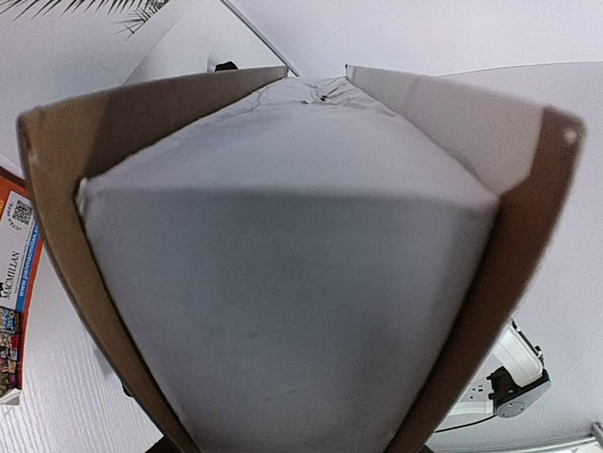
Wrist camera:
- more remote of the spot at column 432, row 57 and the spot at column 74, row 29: the spot at column 432, row 57
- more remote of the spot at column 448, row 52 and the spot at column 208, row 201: the spot at column 448, row 52
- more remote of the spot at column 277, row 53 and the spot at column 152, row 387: the spot at column 277, row 53
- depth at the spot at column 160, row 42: 29.8 centimetres
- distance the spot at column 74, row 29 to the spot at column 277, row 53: 52.4 centimetres
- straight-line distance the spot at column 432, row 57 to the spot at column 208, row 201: 83.2 centimetres
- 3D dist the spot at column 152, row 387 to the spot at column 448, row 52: 84.8 centimetres
